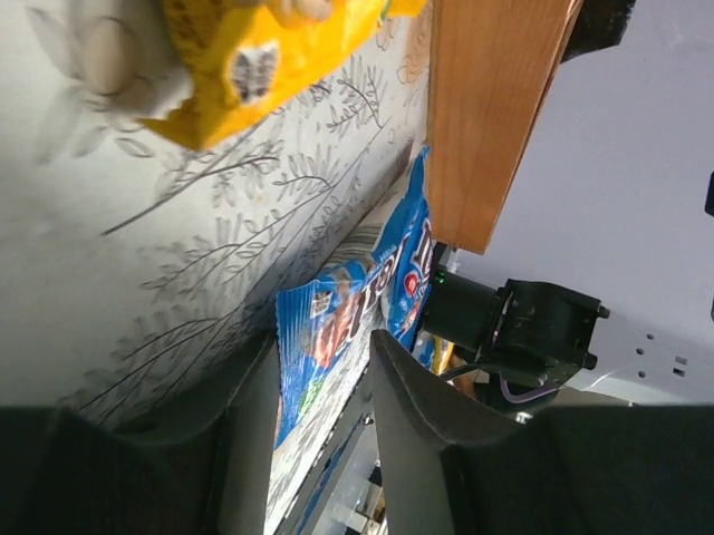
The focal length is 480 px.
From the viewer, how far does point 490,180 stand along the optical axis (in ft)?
0.890

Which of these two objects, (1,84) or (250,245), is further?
(250,245)

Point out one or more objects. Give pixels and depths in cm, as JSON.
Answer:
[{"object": "bag", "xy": [350, 302], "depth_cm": 17.1}]

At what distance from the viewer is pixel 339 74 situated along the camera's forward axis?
12.9 centimetres

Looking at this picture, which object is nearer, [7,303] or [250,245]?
[7,303]

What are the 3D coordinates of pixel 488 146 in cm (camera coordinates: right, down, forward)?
(6.6, -6.1, 24.7)

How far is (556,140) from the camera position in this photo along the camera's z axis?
0.647 metres

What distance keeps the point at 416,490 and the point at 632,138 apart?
660 millimetres

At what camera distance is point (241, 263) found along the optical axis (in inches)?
4.56

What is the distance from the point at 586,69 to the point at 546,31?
0.476 m

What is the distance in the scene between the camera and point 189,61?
0.068 meters

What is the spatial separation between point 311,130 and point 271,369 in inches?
2.48

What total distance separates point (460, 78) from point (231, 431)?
188 mm

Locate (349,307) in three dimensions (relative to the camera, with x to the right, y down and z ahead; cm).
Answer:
(-0.3, 1.4, 17.2)

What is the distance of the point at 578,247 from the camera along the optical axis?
73.6 centimetres

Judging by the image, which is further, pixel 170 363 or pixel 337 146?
pixel 337 146

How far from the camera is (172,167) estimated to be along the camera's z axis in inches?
3.15

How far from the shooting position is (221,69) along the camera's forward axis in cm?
6.0
